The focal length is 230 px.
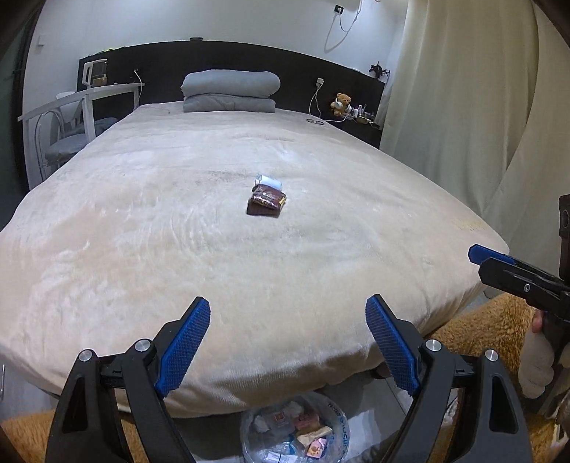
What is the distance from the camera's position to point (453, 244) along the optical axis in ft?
1.441

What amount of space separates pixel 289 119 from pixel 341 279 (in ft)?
4.401

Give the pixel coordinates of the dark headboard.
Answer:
(160, 61)

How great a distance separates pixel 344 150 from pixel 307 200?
56.9cm

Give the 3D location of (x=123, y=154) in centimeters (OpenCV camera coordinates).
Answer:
(-43.9, -21.2, 47.7)

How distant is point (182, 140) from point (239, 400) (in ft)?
2.275

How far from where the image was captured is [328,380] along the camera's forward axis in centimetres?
27.2

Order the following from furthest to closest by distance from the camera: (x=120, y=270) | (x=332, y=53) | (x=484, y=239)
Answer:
(x=332, y=53), (x=484, y=239), (x=120, y=270)

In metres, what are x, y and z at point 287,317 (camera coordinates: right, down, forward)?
(0.003, 0.094, 0.237)

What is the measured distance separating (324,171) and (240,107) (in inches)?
44.28

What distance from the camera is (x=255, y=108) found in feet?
4.619

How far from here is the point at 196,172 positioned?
1.419ft

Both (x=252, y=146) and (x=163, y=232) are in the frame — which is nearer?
(x=163, y=232)

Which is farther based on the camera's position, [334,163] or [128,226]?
[334,163]

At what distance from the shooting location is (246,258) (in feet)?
0.962

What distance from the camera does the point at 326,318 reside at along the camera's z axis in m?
0.246

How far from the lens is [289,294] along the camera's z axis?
261mm

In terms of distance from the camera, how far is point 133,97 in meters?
1.333
